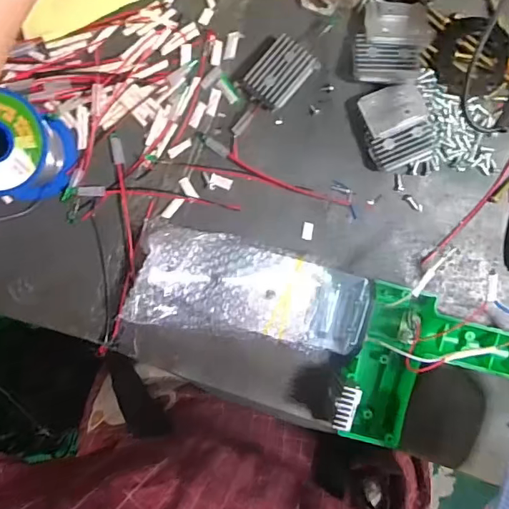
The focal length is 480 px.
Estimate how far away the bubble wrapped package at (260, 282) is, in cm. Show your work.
Edges: (139, 273), (368, 306)
True size ≈ 17.0 cm
Size in pixels = √((368 - 139)² + (306 - 273)²) = 231 px
Distance from the camera = focal length · true size / size in pixels = 480 · 17.0 / 231 = 35.3 cm
